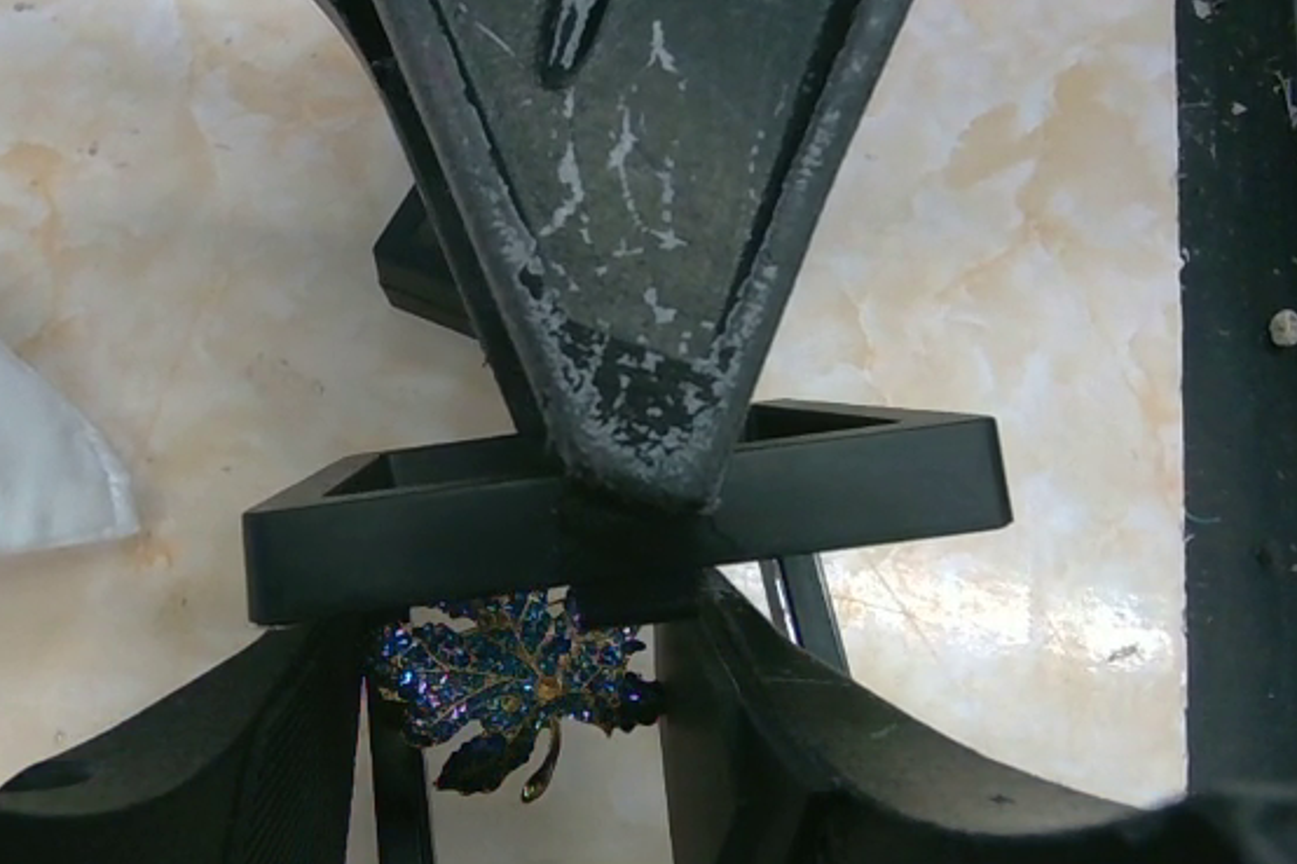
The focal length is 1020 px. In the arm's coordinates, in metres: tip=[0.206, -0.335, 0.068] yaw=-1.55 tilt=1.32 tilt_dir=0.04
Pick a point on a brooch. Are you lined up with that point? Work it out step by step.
Brooch: at (492, 663)
Where the gripper would land if it went straight down: (526, 585)
Offset right in the image ~ -0.003 m
Offset up in the image ~ -0.014 m
Image right, in the arm's axes = (cos(yaw), sin(yaw)) = (cos(-1.55), sin(-1.55)) = (0.021, -1.000)
Image up, in the arm's axes = (-sin(yaw), cos(yaw)) = (1.000, 0.021)
Move = offset right * image right + offset up * image up = -0.003 * (0.021, -1.000) + (-0.014) * (1.000, 0.021) = (-0.014, 0.003) m
New position = tip + move = (0.206, -0.335) + (-0.014, 0.003) = (0.192, -0.332) m
Length of the move = sqrt((-0.014)**2 + 0.003**2) = 0.014 m
Lined up (within 0.02 m)? 0.014 < 0.02, so yes
